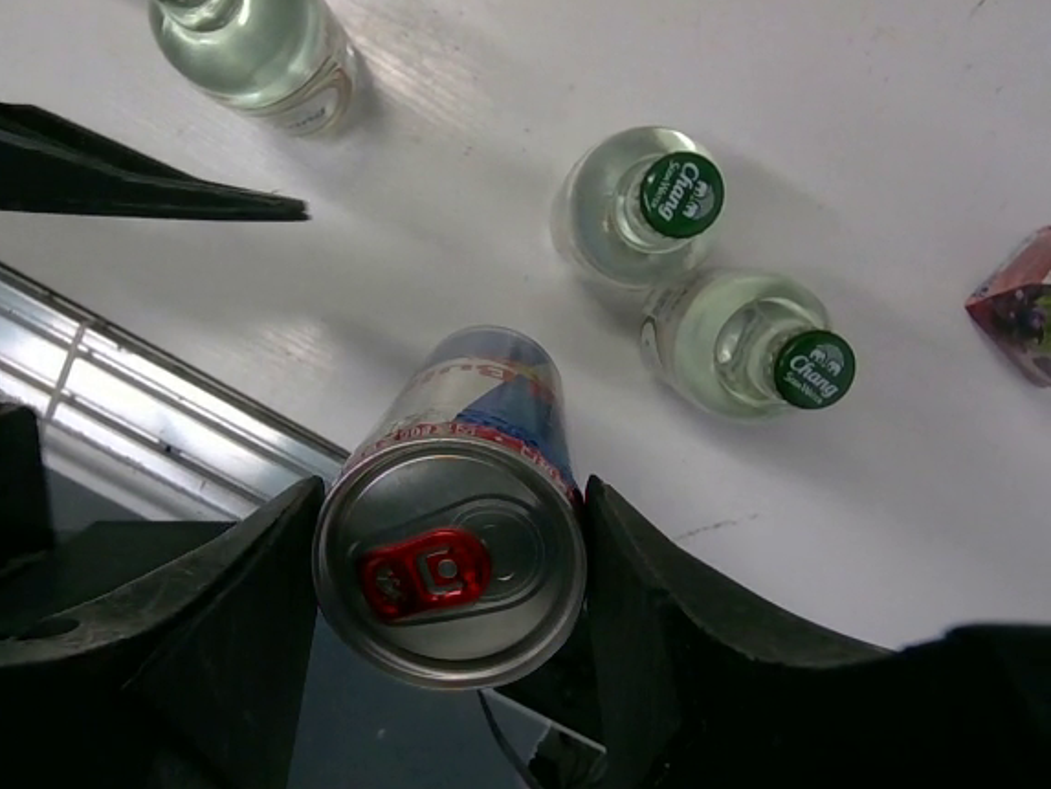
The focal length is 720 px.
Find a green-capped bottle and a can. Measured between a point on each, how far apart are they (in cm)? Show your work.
Green-capped bottle: at (740, 338), depth ≈ 26.7 cm
Can: at (450, 556), depth ≈ 12.6 cm
Difference in the image plane ≈ 11.4 cm
Depth difference = 26.7 - 12.6 = 14.1 cm
Distance = √(difference in the image plane² + depth difference²) = √(11.4² + 14.1²) = 18.1 cm
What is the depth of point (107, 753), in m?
0.064
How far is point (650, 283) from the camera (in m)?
0.284
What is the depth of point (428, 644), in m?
0.133
